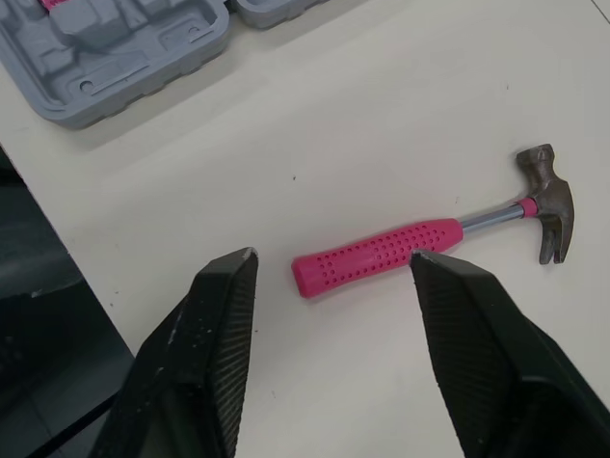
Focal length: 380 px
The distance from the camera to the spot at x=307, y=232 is 22.0 cm.
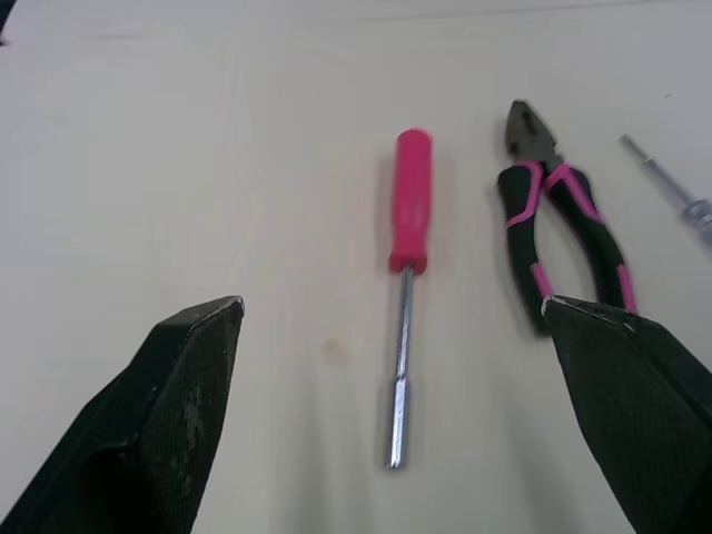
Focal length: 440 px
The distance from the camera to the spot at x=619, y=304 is 18.8 cm.
